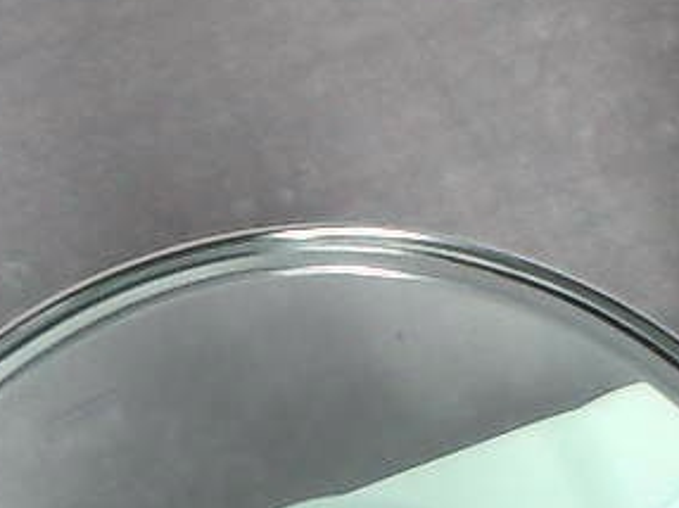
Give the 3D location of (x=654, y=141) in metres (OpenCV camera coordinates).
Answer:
(0.140, -0.050, 0.483)

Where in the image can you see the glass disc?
(300, 364)

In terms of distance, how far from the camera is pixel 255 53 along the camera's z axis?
0.51 m

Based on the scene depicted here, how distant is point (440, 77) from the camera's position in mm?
505

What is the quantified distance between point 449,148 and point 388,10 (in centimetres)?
8.6

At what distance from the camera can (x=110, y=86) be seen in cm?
50.5

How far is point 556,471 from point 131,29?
363 millimetres

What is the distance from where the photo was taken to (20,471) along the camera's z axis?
15.2 cm

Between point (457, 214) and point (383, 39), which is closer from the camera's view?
point (457, 214)

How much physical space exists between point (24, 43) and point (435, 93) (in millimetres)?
195

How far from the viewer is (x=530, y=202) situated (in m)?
0.47

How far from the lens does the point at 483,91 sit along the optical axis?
500 millimetres

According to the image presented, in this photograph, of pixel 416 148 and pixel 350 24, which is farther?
pixel 350 24

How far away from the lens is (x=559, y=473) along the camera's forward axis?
0.23 m

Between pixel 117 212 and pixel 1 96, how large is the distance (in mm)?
87

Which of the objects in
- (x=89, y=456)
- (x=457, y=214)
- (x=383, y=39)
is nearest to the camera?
(x=89, y=456)

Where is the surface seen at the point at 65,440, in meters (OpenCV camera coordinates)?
(-0.039, 0.027, 0.154)

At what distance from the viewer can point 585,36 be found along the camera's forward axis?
0.52 m
